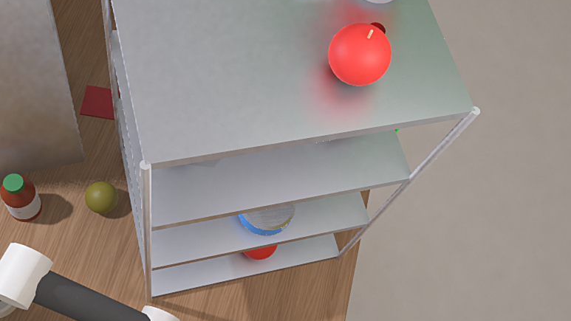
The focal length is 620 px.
(1) Which sits closer to the camera, the surface at 12,170 or the surface at 289,212, in this frame? Format: JSON
Solution: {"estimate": "surface at 289,212"}
(2) Guess how far the bottle at 21,198 is from the lens. [centimeters] Format: JSON
Solution: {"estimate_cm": 99.3}
(3) What's the range from the camera to the tile at 98,102 in centimeters? Format: JSON
Solution: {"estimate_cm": 118.6}
(4) Need to know how much deeper the surface at 135,305 is than the surface at 272,26. [centimeters] Format: JSON
Solution: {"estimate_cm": 38.2}
(5) Estimate depth: the ball at 101,197. [centimeters] Format: JSON
Solution: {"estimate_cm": 105.6}
(6) Quick one: depth of the surface at 153,297 in centimeters? Format: JSON
Solution: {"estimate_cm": 104.9}
(7) What's the camera's distance to the surface at 149,119 in centimeters? Format: JSON
Solution: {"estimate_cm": 58.6}
(8) Give me the range from the camera to the surface at 501,160. [centimeters] Format: JSON
Solution: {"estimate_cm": 235.8}
